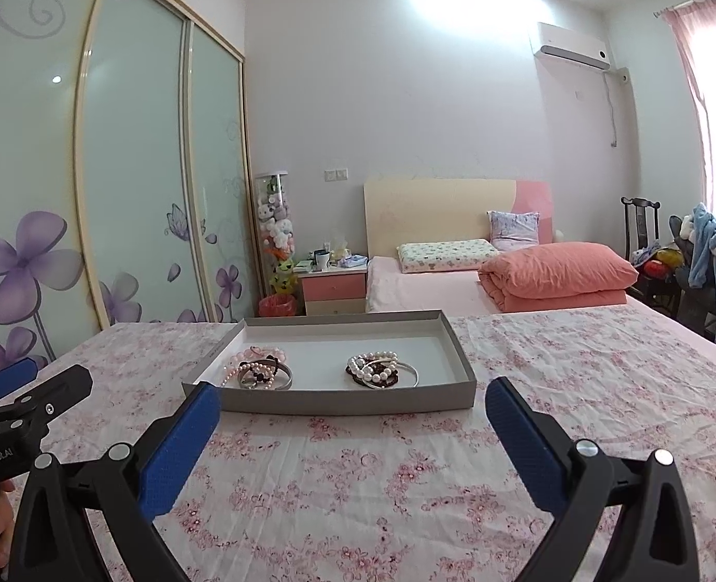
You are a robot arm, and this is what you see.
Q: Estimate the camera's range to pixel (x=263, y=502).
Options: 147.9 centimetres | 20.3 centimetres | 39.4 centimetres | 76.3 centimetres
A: 20.3 centimetres
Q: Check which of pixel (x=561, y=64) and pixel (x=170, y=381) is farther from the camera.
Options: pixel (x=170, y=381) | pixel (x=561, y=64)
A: pixel (x=561, y=64)
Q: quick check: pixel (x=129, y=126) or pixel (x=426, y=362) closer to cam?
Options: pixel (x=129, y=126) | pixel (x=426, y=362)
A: pixel (x=426, y=362)
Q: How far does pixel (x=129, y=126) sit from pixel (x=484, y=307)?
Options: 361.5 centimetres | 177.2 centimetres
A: 177.2 centimetres
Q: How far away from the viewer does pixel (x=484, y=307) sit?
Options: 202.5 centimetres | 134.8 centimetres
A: 134.8 centimetres
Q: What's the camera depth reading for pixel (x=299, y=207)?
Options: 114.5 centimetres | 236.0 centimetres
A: 236.0 centimetres
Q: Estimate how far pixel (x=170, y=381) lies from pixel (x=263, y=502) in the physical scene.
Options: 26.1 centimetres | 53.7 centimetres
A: 26.1 centimetres
